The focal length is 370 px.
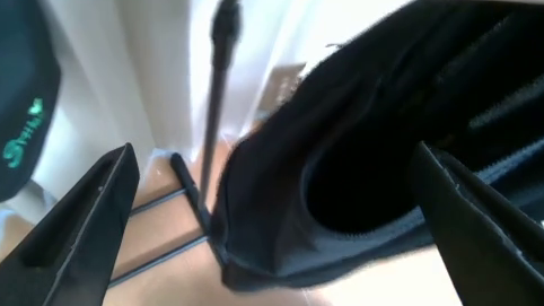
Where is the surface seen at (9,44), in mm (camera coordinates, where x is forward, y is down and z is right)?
(363, -113, -273)

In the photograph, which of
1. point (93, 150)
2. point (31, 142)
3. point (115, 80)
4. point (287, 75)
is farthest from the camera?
point (287, 75)

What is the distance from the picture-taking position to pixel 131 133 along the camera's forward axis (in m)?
0.873

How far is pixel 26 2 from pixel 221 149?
0.904m

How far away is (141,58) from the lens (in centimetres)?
67.6

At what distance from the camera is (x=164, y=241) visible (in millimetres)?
1088

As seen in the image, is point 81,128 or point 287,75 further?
point 287,75

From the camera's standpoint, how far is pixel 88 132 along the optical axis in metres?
0.779

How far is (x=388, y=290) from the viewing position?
46.94 inches

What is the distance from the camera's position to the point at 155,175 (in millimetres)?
1167

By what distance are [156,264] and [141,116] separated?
1.496 ft

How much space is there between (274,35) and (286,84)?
13.13 inches

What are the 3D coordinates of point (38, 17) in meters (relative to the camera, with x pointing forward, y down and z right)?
(0.410, -0.158, -0.271)

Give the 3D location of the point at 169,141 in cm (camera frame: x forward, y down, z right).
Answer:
(109.9, -3.4, -31.5)

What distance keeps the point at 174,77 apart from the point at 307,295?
76.8 cm

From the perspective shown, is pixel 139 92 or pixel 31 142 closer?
pixel 31 142

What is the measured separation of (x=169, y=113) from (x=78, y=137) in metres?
0.226

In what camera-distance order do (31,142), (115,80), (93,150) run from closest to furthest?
(31,142) < (115,80) < (93,150)

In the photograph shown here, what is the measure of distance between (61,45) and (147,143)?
1.807ft

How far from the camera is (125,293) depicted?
3.281 ft

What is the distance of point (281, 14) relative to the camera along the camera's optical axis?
0.736 metres

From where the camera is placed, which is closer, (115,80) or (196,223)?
(115,80)

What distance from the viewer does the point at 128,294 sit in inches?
39.36
